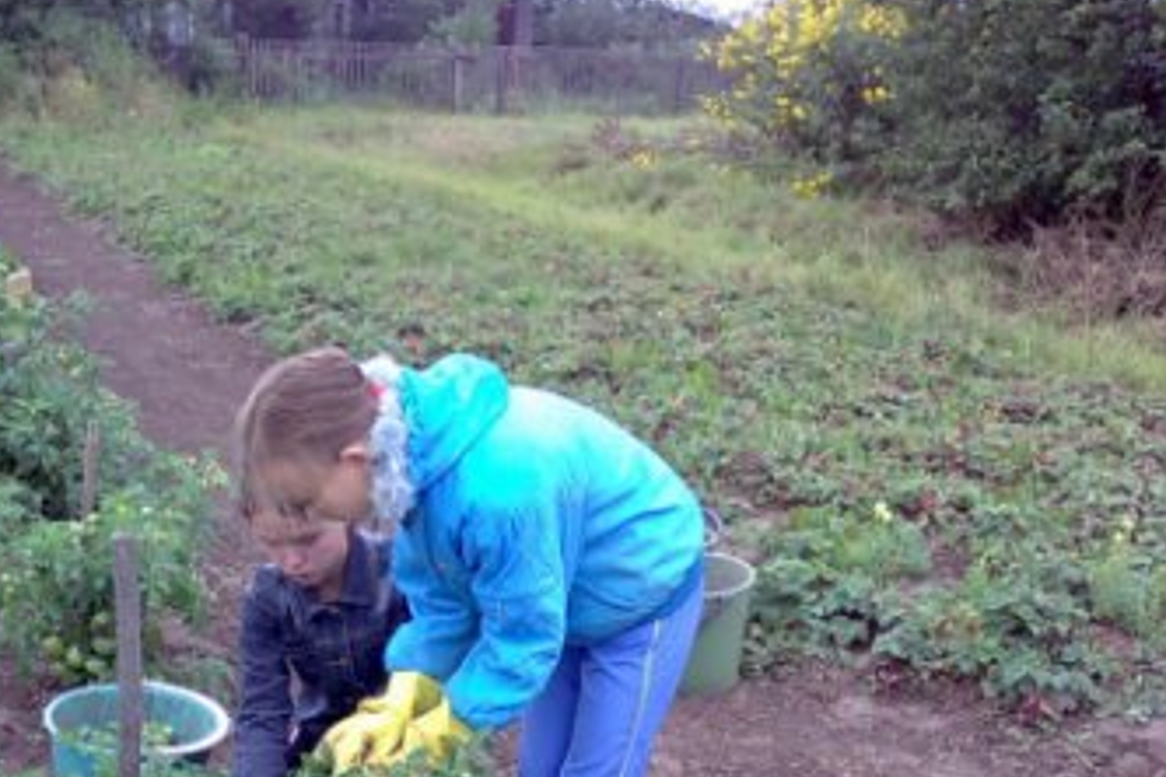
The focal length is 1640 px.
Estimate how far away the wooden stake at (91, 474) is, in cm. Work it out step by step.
Opposite edges: (93, 419), (87, 516)
Real span ≈ 25.4 cm
Span in pixels = √((93 - 87)² + (516 - 419)²) = 97 px
Depth = focal length × real span / span in pixels = 1640 × 25.4 / 97 = 429.4 cm
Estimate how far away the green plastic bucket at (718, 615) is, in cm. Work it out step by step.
Opposite edges: (733, 554), (706, 696)
Real span ≈ 40.0 cm
Span in pixels = √((733 - 706)² + (696 - 554)²) = 145 px
Depth = focal length × real span / span in pixels = 1640 × 40.0 / 145 = 452.4 cm
